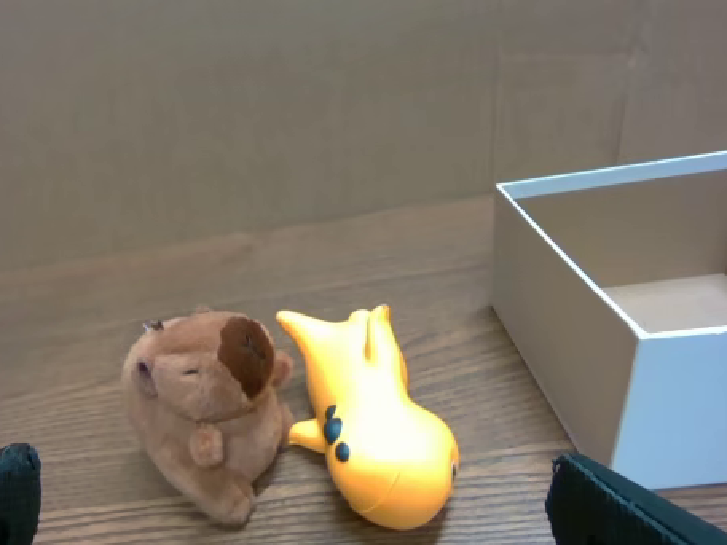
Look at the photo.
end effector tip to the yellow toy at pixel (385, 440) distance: 153 mm
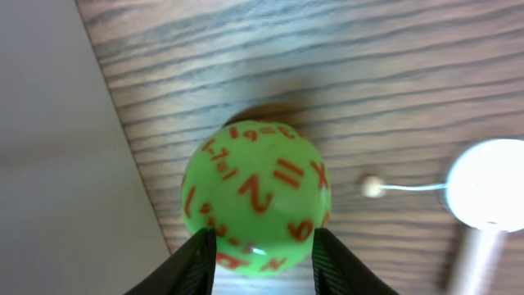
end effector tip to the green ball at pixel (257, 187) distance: 22 mm
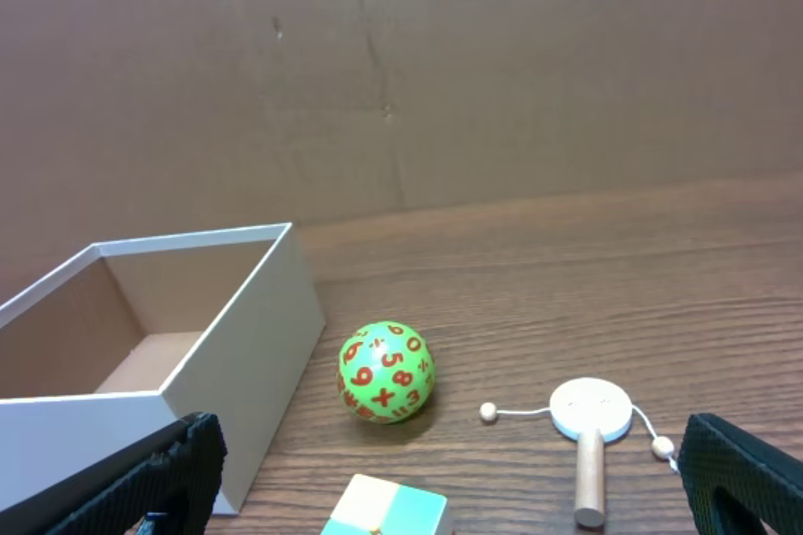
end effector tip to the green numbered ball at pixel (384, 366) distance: 207 mm
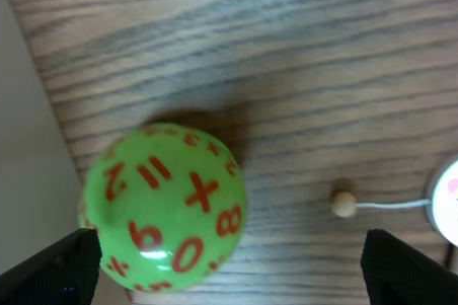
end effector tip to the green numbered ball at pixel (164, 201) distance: 26 mm
